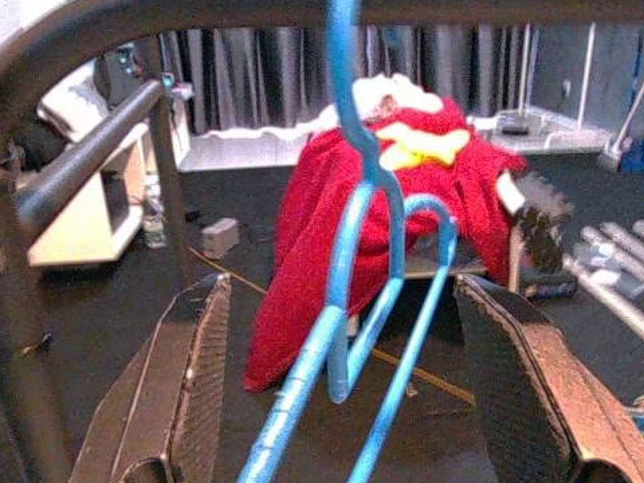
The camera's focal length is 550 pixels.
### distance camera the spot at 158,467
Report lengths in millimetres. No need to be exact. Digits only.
68

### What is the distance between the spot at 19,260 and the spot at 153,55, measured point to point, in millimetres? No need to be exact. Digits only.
406

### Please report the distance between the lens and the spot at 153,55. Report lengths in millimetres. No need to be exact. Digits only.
514

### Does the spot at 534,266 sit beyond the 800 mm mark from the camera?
Yep

